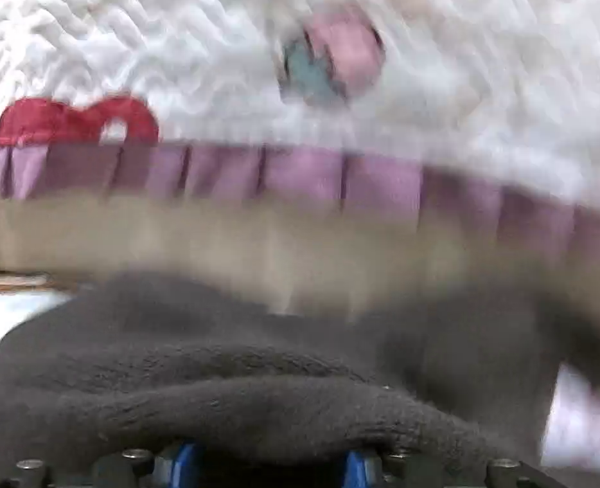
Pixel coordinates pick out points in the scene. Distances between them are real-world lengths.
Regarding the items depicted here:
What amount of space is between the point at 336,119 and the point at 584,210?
19.8 centimetres

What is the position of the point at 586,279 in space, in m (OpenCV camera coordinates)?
(0.238, 0.020, 0.346)

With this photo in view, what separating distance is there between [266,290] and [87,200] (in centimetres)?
17.8

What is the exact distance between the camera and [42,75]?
0.335 m

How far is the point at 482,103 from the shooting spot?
0.308m

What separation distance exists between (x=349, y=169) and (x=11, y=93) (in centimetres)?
29.2

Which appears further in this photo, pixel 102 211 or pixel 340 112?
pixel 102 211

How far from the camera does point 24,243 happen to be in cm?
42.2

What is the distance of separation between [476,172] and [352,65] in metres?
0.114

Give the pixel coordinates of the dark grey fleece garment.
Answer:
(208, 368)

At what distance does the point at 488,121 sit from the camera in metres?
0.312

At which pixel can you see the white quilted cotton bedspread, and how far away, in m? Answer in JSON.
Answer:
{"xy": [208, 9], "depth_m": 0.314}

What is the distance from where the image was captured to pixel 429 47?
11.87 inches

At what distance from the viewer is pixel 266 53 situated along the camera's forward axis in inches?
12.66

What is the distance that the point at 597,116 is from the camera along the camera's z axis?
0.292 metres

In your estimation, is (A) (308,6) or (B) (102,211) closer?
(A) (308,6)

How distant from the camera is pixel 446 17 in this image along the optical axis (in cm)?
29.1

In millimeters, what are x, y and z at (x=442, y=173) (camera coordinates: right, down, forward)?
(102, -53, 331)

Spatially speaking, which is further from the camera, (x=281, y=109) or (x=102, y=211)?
(x=102, y=211)
